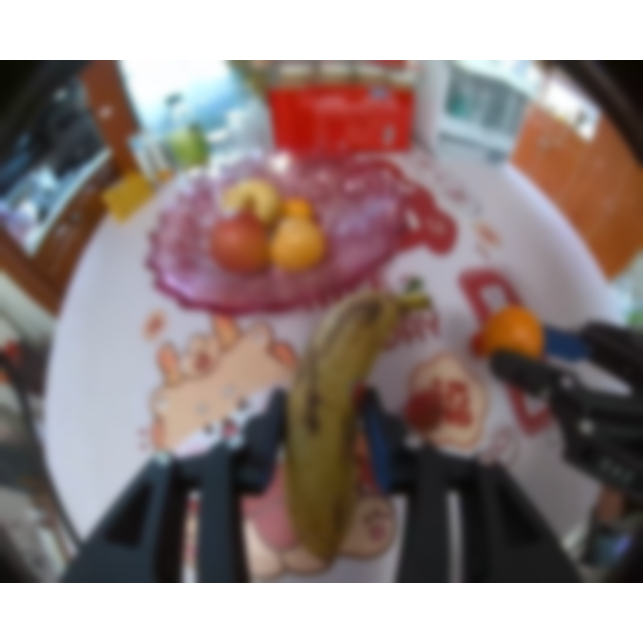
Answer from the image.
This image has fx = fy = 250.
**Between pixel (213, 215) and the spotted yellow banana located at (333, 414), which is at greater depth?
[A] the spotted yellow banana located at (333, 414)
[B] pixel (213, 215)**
B

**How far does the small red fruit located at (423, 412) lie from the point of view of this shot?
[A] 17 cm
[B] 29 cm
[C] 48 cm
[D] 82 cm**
A

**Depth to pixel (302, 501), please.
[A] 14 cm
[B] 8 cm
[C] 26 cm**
B

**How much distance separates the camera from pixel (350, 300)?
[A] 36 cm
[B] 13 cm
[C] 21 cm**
B

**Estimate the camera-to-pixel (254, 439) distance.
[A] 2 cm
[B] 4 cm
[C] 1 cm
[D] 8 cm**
D

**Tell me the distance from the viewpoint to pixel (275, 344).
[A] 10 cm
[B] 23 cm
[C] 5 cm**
B

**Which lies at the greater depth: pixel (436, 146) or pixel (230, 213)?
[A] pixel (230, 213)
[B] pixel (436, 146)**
B

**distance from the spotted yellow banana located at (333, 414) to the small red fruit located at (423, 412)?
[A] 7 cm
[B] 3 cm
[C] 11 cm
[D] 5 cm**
C

